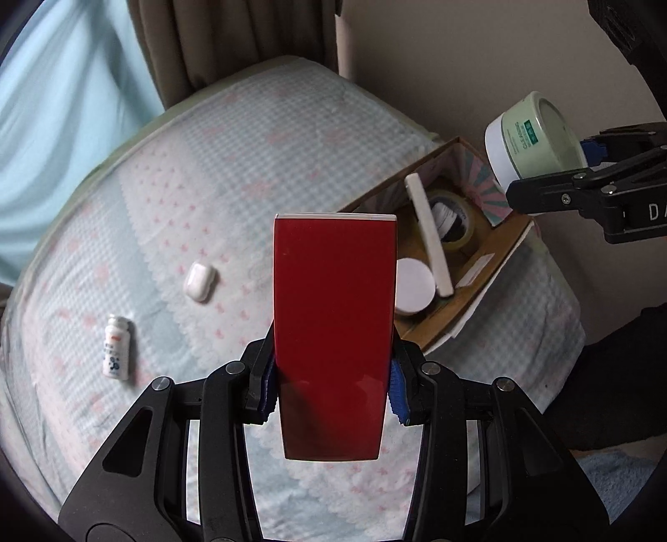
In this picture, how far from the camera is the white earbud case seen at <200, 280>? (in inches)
13
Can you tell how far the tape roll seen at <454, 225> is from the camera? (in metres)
0.34
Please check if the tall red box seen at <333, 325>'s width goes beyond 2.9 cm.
Yes.
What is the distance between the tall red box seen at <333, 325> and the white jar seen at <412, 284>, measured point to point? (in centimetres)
24
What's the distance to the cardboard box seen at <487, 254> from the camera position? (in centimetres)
31
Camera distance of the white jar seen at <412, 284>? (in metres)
0.30
